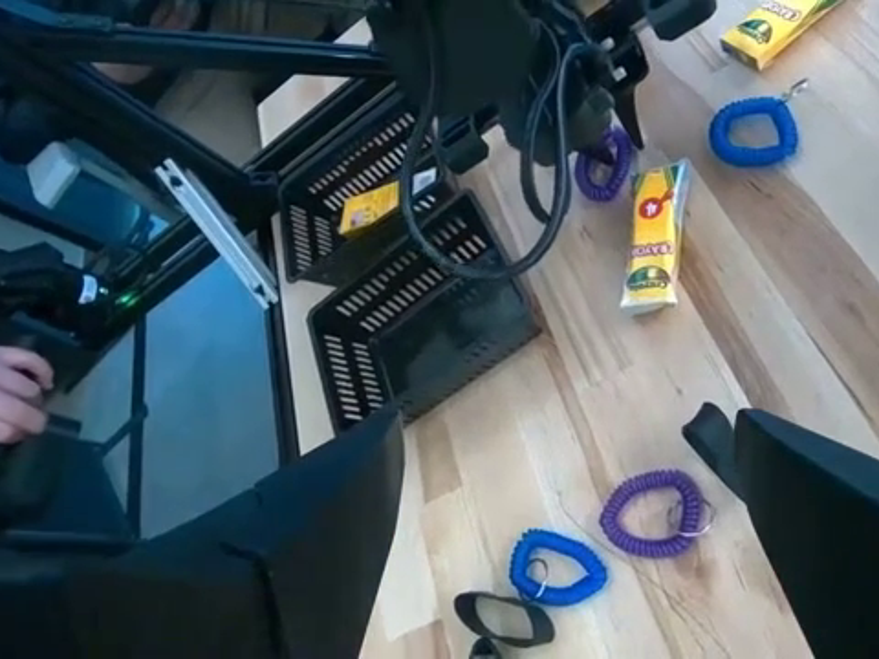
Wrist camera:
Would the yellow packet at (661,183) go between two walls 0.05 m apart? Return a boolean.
True
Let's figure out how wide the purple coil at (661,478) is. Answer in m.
Roughly 0.054 m
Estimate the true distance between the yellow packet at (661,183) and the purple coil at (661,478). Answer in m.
Roughly 0.178 m
